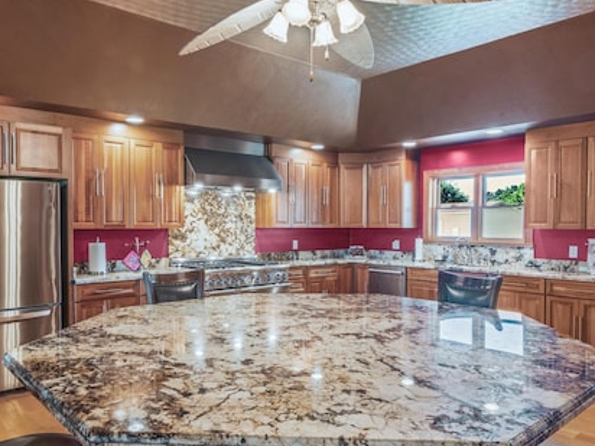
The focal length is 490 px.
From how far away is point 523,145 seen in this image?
5.73 m

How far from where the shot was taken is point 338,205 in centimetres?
696

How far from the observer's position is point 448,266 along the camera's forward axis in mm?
5926

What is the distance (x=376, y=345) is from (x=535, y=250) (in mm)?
4464

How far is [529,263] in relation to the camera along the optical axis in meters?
5.66

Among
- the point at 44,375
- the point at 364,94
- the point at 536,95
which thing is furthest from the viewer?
the point at 364,94

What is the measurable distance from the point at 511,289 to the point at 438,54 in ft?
8.49

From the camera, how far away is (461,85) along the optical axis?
5.22 meters

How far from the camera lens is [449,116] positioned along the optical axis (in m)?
5.49

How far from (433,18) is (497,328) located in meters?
2.87

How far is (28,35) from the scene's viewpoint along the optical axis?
3733mm

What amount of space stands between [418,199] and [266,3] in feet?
15.7

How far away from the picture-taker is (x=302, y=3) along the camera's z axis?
230 cm

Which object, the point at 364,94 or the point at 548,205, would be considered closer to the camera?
the point at 548,205

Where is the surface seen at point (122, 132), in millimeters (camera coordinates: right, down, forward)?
(-1769, -913, 4916)

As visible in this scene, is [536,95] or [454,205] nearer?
[536,95]

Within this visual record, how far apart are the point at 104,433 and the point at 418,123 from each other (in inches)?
209

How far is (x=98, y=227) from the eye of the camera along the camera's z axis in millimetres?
4722

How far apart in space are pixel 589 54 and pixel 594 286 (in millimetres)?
2103

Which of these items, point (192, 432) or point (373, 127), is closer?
point (192, 432)

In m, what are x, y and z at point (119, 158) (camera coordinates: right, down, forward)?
(-1.79, -0.65, 4.89)

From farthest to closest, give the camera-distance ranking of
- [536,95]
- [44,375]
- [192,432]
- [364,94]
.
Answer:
[364,94]
[536,95]
[44,375]
[192,432]

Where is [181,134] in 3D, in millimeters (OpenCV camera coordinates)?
(-1282, -966, 5386)
